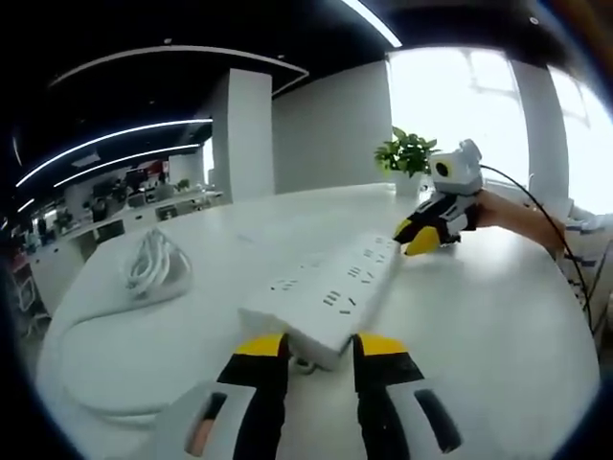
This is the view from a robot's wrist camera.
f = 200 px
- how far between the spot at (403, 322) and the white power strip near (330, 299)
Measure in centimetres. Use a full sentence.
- The direct distance between the spot at (403, 322) and the white power strip near (330, 299) works out to 6.8 cm.
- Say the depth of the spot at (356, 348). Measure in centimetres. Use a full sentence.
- From the lens, the spot at (356, 348) is about 9.0 cm away.
